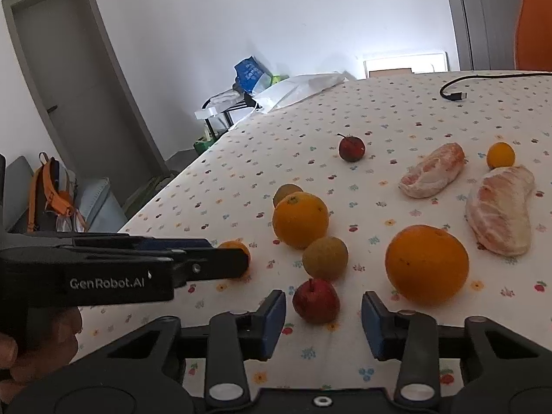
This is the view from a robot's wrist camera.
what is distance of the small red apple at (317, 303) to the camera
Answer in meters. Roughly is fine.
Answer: 0.16 meters.
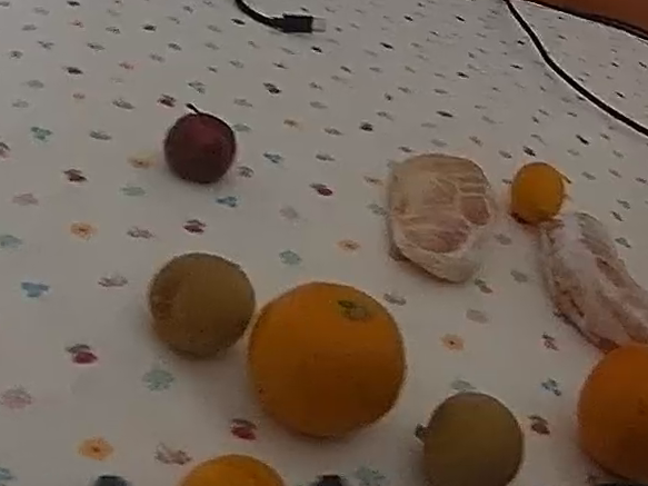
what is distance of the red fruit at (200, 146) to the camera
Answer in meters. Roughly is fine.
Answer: 0.28 meters.
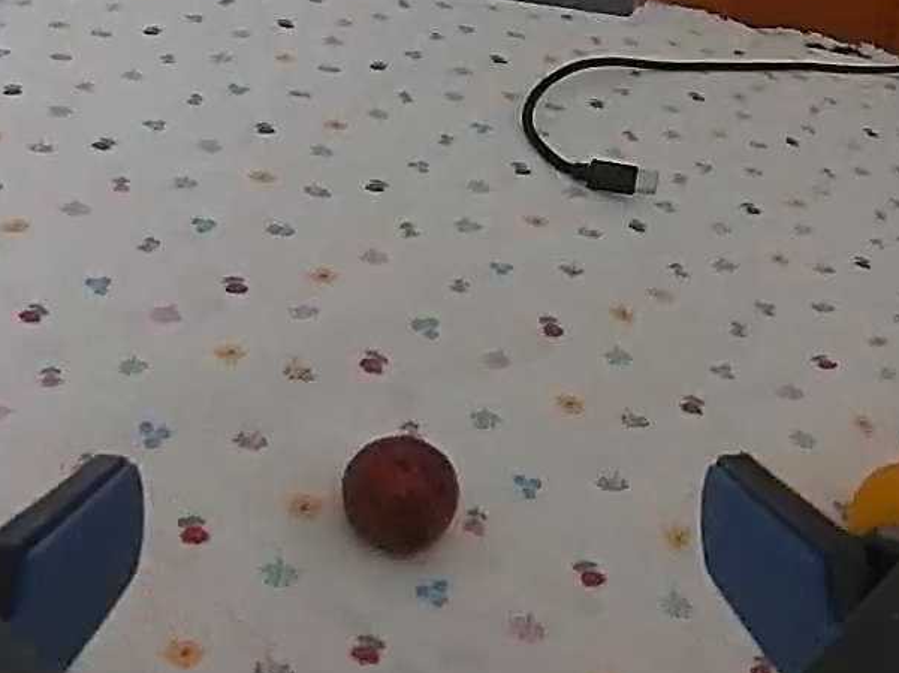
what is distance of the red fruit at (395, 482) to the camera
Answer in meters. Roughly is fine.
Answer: 0.23 meters.
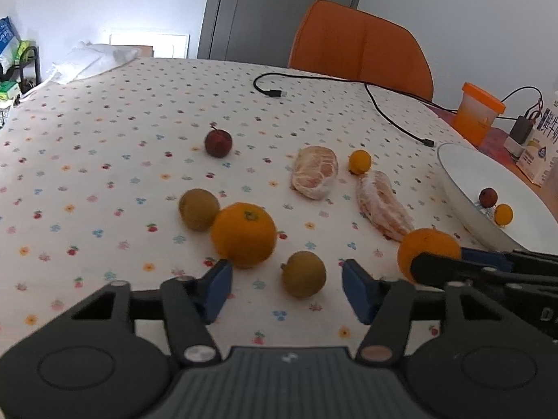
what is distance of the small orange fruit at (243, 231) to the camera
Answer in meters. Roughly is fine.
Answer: 0.16 meters.
